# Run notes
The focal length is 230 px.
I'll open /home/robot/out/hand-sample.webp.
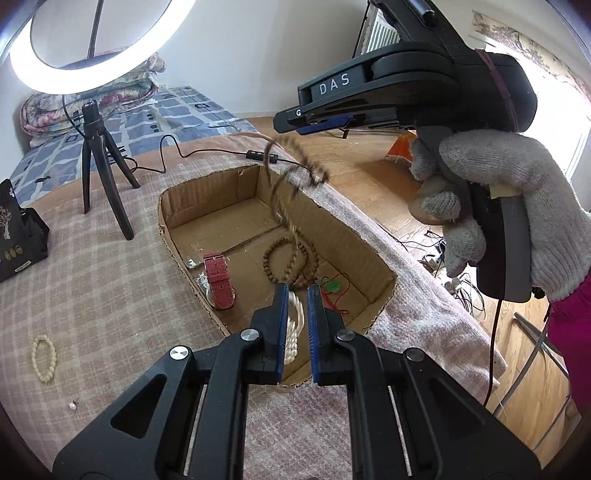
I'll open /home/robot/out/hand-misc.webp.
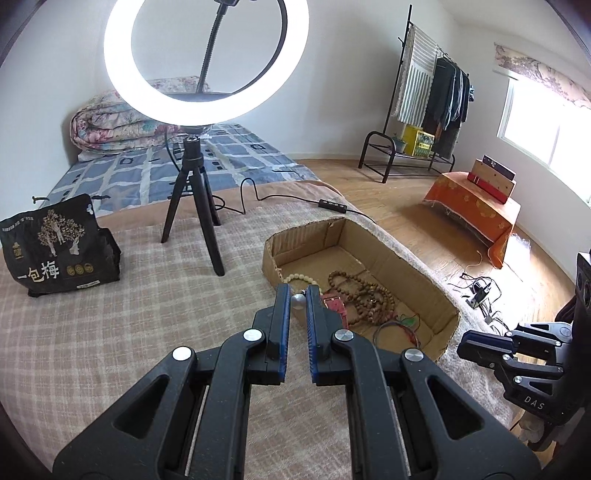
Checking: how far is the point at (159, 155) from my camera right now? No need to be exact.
In camera coordinates, the point at (159, 155) has a depth of 0.76 m.
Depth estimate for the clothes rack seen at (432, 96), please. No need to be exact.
The camera is separated from the clothes rack seen at (432, 96) by 1.61 m.
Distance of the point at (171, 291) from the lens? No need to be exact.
The depth of the point at (171, 291) is 0.28 m.
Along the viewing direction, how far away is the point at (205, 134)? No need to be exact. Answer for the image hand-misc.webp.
The estimated depth of the point at (205, 134) from the camera is 1.05 m.
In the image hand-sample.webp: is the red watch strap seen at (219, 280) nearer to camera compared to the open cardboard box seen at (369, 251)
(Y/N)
Y
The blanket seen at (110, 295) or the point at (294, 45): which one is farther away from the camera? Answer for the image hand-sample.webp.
Out of the blanket seen at (110, 295) and the point at (294, 45), the one further from the camera is the point at (294, 45).
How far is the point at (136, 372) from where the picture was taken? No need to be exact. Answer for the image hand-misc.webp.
The point at (136, 372) lies at roughly 0.18 m from the camera.
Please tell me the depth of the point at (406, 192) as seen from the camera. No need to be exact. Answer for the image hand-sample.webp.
The camera is separated from the point at (406, 192) by 1.25 m.
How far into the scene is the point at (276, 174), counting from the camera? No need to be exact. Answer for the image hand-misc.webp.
The point at (276, 174) appears at a camera distance of 0.71 m.
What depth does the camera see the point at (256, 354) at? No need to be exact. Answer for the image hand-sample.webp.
Along the camera's viewing axis, the point at (256, 354) is 0.07 m out.
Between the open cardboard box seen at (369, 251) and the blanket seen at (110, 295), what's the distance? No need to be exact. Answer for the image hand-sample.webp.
The blanket seen at (110, 295) lies at a distance from the open cardboard box seen at (369, 251) of about 0.31 m.
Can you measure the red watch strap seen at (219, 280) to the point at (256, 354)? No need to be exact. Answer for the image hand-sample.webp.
Straight-line distance, the red watch strap seen at (219, 280) to the point at (256, 354): 0.13 m.
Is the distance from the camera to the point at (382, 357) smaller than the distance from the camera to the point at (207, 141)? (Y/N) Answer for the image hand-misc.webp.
Y
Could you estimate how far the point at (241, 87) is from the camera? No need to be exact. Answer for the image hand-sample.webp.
The distance from the camera to the point at (241, 87) is 1.43 m.
